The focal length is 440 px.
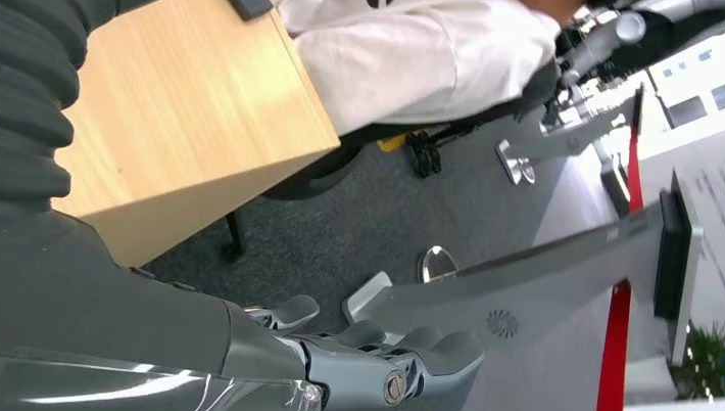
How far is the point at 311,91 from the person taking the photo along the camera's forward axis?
1.762ft

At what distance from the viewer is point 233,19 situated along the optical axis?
1.571 ft

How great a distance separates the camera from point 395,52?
53.9 cm

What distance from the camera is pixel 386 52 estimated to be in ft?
1.77

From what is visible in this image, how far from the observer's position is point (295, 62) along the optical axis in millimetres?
530
